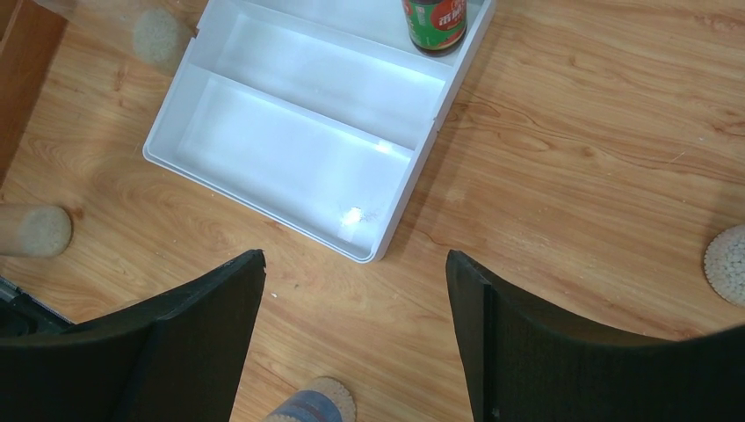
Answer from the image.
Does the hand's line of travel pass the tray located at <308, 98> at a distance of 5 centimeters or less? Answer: No
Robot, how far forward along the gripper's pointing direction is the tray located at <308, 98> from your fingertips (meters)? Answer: 0.257 meters
